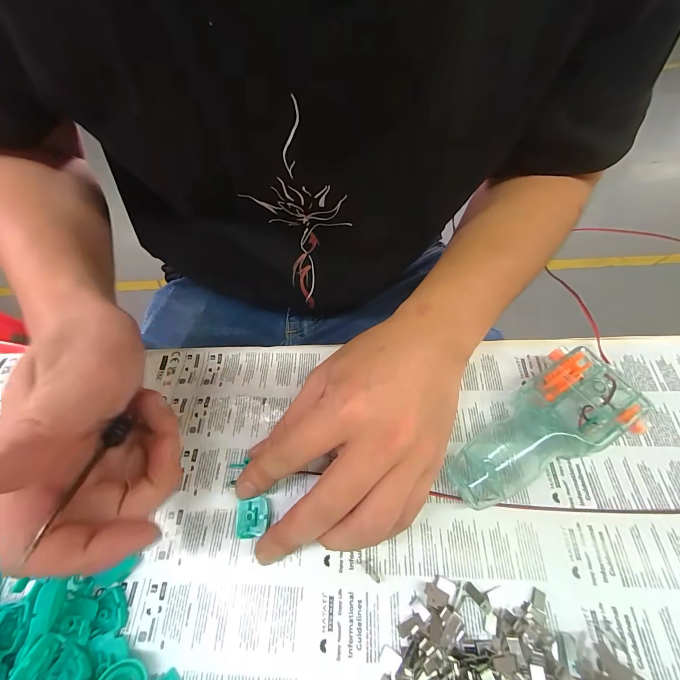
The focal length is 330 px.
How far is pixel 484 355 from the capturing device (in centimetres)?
23.5

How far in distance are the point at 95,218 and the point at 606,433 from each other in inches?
14.94

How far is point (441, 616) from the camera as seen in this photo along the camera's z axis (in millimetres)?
161

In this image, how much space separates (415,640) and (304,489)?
8.9 cm

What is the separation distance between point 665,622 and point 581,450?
0.083 meters

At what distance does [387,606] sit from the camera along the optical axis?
169 mm

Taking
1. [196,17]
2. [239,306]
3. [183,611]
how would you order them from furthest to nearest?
1. [239,306]
2. [196,17]
3. [183,611]

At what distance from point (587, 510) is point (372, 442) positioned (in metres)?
0.137

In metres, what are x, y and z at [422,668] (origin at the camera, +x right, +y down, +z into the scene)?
(0.038, 0.151, 0.151)

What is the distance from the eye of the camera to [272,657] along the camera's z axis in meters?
0.161

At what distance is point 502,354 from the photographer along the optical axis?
0.236 m

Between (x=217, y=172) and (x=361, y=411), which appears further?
(x=217, y=172)

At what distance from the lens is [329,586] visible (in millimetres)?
175

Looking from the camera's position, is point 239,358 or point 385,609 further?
point 239,358

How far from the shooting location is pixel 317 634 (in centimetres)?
16.5

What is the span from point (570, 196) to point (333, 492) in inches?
11.19

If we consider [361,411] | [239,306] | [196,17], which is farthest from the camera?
[239,306]

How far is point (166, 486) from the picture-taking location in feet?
0.545

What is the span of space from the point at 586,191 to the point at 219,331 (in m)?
0.360

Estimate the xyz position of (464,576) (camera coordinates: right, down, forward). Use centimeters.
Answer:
(6.5, 12.4, 17.2)

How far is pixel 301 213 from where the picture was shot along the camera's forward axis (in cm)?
25.2

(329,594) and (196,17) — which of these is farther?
(196,17)

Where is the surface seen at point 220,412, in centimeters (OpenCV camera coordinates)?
(-8.2, 5.0, 22.3)
